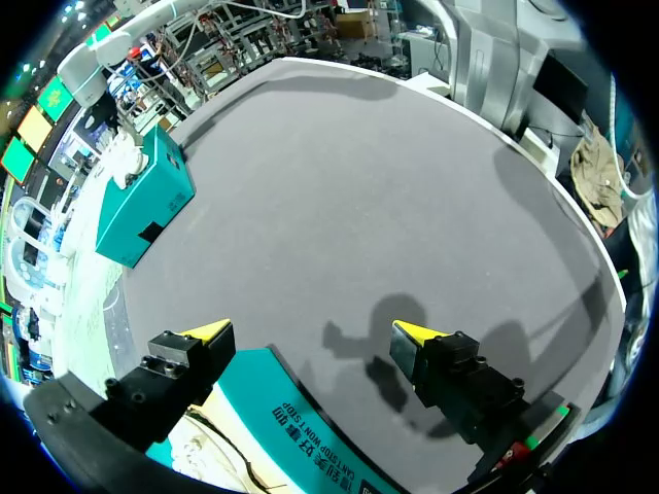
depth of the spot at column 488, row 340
21.3 cm

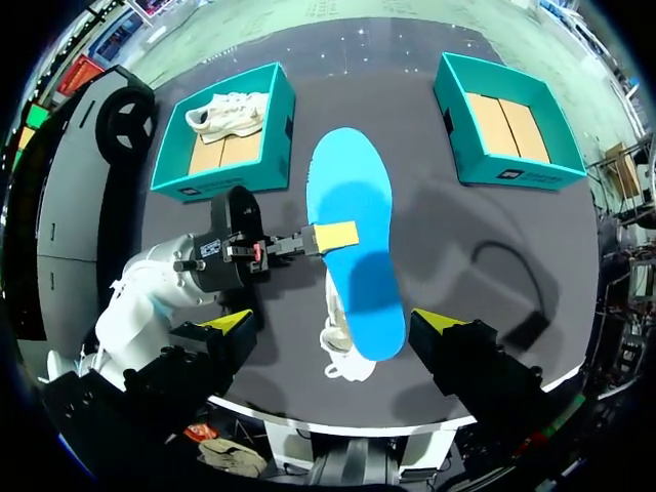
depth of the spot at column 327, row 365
43.2 cm

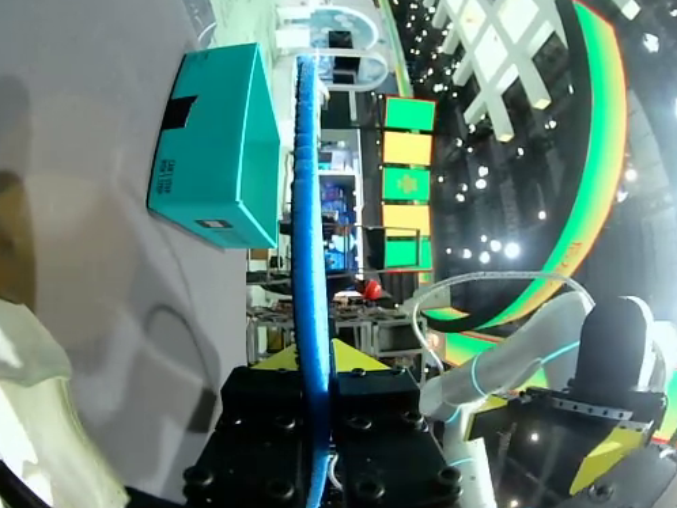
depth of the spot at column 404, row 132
691.3 cm

